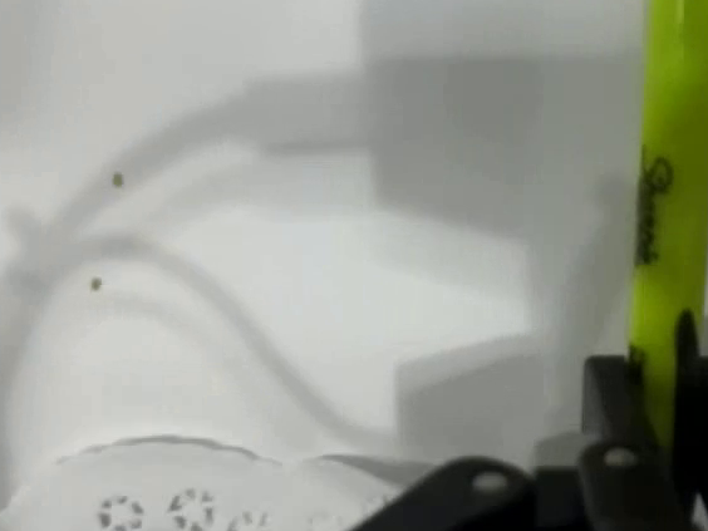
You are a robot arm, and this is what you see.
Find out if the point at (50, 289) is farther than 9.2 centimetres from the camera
yes
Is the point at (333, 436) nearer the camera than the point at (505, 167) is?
no
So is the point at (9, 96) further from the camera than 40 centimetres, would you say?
no
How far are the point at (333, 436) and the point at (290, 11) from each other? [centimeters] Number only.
9.2
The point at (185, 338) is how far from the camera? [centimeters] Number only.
20.7
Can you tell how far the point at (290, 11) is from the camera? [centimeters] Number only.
17.6
